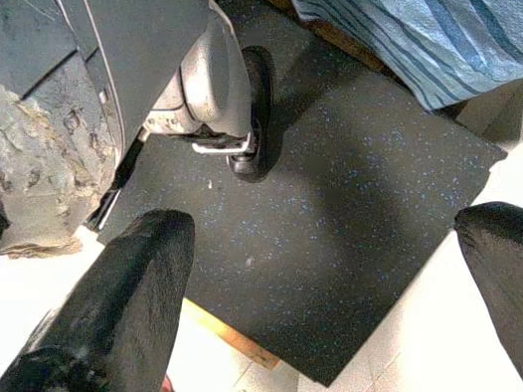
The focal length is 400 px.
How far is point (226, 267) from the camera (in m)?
0.669
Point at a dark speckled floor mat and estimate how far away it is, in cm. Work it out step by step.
Location: (358, 199)
Edge pixels: (206, 310), (360, 64)
Size in pixels = sqrt((360 - 206)^2 + (310 - 64)^2) = 290 px
Actual size: about 47.4 cm
Depth = focal length * actual size / size in pixels = 400 * 47.4 / 290 = 65.4 cm
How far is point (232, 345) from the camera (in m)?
0.758
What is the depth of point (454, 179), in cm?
59.5
